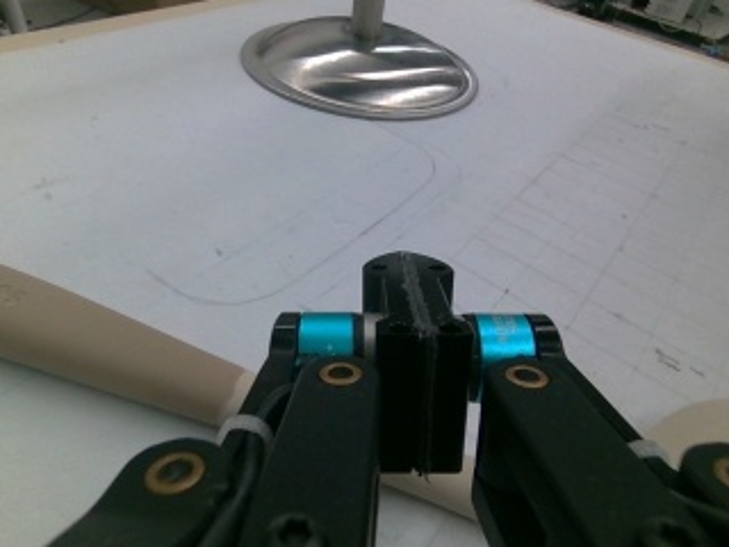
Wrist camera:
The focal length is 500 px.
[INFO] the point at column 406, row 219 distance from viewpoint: 8 inches.
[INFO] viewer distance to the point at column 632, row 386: 6 inches.
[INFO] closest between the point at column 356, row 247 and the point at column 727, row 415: The point at column 727, row 415.
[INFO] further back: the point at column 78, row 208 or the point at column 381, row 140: The point at column 381, row 140.
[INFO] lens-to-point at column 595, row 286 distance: 7 inches.
